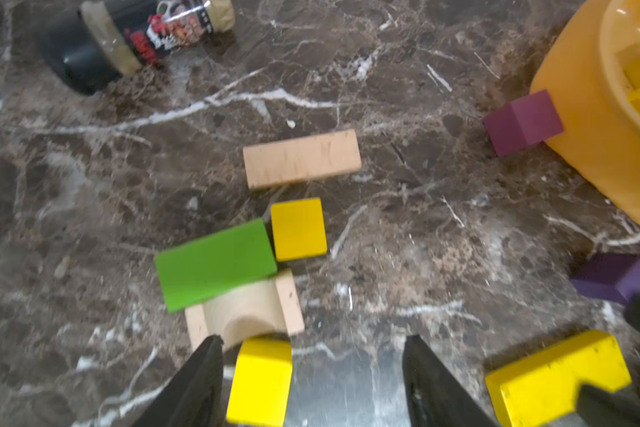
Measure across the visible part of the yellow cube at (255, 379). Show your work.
Actual size ≈ 3.0 cm
Edge pixels: (233, 376), (289, 385)
Size in the image = √((289 - 233)² + (385 - 376)²) = 57 px
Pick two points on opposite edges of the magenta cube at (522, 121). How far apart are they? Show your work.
Actual size ≈ 3.0 cm
Edge pixels: (513, 100), (532, 145)
Size in the image = √((532 - 513)² + (145 - 100)²) = 49 px
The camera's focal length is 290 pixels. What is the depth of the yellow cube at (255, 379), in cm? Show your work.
Distance from the camera = focal length · actual size / size in the image = 290 · 3.0 / 57 = 15.3 cm
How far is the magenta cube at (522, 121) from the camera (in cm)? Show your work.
Distance from the camera = focal length · actual size / size in the image = 290 · 3.0 / 49 = 17.8 cm
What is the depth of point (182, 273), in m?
0.153
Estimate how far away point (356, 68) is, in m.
0.212
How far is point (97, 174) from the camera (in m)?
0.183
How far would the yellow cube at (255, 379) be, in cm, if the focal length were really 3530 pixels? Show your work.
Distance from the camera = focal length · actual size / size in the image = 3530 · 3.0 / 57 = 185.8 cm
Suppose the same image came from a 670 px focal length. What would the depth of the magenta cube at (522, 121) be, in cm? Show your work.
Distance from the camera = focal length · actual size / size in the image = 670 · 3.0 / 49 = 41.0 cm
